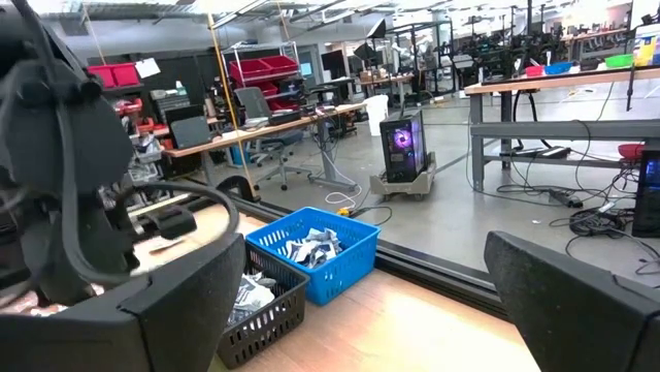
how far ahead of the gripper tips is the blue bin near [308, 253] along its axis approximately 280 millimetres
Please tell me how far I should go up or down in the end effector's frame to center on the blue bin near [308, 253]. 177 millimetres down
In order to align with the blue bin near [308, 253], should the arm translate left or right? left
